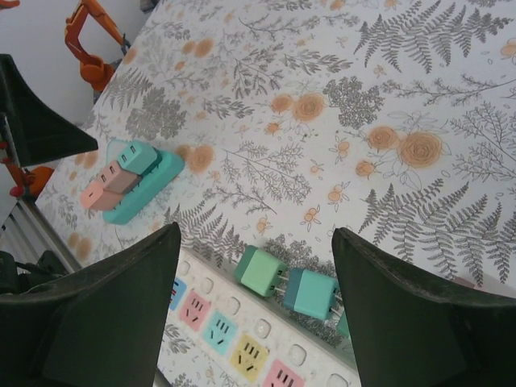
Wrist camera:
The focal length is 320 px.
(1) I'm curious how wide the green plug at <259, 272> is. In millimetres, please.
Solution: 50 mm
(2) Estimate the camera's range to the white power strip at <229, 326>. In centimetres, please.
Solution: 33 cm
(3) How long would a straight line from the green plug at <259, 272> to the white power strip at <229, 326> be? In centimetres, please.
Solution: 6 cm
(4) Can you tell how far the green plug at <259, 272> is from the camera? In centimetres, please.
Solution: 34 cm
